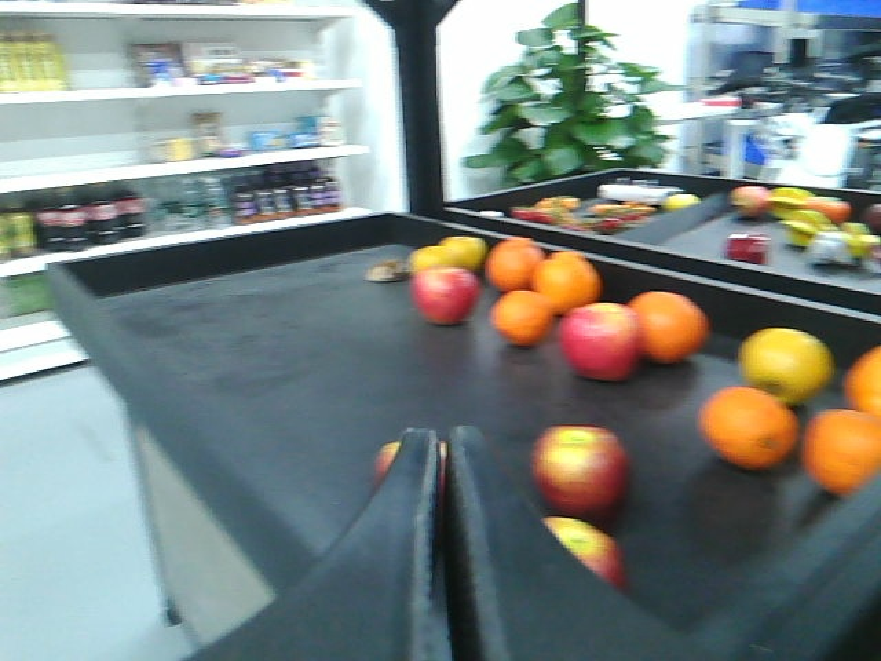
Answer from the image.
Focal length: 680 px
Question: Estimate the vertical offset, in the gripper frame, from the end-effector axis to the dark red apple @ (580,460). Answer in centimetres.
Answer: It's 22.7 centimeters down in the gripper's frame.

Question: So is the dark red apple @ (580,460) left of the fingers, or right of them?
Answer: Hmm, right.

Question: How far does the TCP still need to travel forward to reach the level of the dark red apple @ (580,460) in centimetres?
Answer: About 34.8 centimeters.

